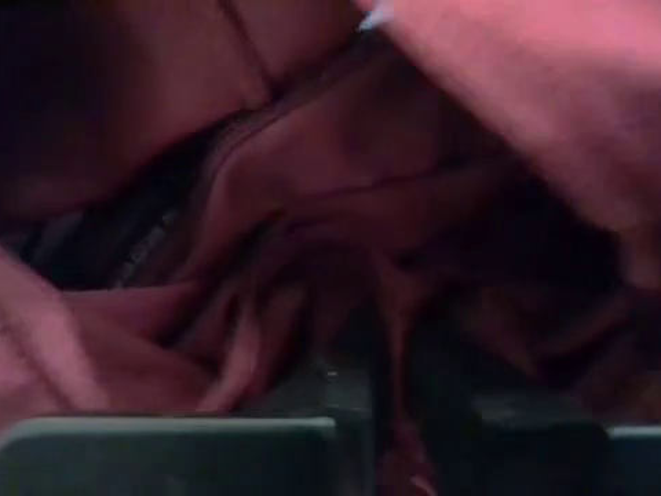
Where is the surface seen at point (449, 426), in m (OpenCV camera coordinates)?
(0.019, 0.029, 0.071)

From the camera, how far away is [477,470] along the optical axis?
61mm

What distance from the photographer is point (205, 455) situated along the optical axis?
1.39 inches

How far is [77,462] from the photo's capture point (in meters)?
0.036

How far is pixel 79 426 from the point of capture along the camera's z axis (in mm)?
35

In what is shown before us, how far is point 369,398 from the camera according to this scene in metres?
0.063

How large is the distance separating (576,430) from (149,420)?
0.118ft

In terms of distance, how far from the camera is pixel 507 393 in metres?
0.062

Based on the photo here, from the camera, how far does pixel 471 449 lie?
2.45 inches

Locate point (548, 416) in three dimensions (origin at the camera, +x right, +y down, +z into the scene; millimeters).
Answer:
(28, 22, 55)

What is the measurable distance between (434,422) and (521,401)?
0.96 inches

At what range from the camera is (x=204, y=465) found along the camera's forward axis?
0.117 feet

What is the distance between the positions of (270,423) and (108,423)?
0.013 m

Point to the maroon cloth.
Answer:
(322, 221)

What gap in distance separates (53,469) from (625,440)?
0.045 m
